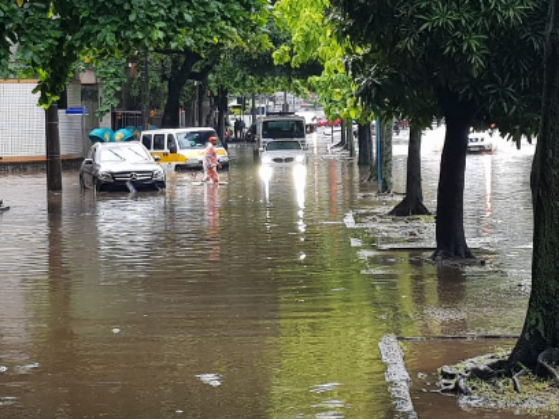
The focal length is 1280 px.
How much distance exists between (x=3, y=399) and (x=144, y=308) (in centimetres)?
422

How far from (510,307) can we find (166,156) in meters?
36.7

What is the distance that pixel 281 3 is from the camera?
23718mm

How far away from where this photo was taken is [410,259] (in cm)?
1710

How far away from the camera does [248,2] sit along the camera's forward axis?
22438 millimetres

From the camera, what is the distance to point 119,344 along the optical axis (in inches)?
440

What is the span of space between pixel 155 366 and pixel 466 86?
5951mm

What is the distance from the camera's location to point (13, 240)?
21254 millimetres

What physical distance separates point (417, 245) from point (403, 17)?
213 inches

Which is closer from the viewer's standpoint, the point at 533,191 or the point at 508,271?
the point at 533,191

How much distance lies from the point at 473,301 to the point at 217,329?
3.00 metres

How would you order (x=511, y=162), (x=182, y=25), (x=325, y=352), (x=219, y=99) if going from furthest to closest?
(x=219, y=99), (x=511, y=162), (x=182, y=25), (x=325, y=352)

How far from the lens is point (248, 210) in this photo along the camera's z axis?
2711cm

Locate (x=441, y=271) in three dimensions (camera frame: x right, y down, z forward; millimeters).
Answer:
(2002, 769, 15723)

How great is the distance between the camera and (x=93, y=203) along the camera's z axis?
3048 cm

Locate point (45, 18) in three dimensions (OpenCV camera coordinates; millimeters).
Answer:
(-4126, -3377, 22610)

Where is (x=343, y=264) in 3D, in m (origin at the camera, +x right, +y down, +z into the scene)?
(0.84, 0.73, 16.77)

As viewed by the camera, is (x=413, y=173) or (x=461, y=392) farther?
(x=413, y=173)

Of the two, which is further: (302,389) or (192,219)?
(192,219)

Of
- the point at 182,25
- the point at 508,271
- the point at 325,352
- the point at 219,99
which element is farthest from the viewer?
the point at 219,99

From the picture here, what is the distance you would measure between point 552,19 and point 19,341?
543cm

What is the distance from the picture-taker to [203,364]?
1017 cm

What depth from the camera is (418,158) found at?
76.5ft
